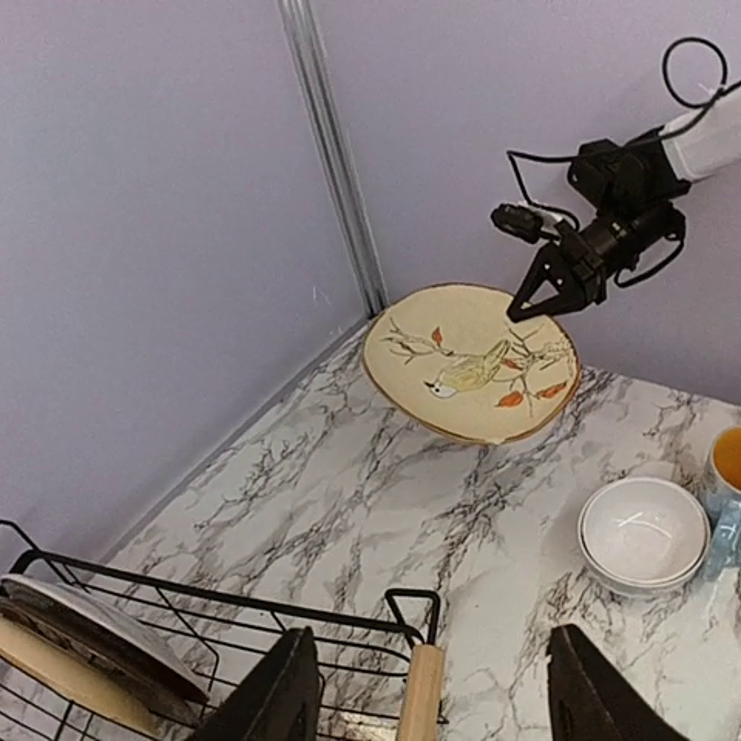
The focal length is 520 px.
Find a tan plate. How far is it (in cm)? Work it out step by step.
Location: (477, 377)
Edge pixels: (383, 312), (558, 411)
Size in pixels = √((558 - 383)² + (411 - 312)²) = 201 px
Actual size ≈ 19.1 cm
Depth = focal length · actual size / size in pixels = 520 · 19.1 / 201 = 49.4 cm
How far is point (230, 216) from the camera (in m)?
0.654
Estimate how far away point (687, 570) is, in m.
0.376
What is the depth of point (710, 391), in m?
0.641
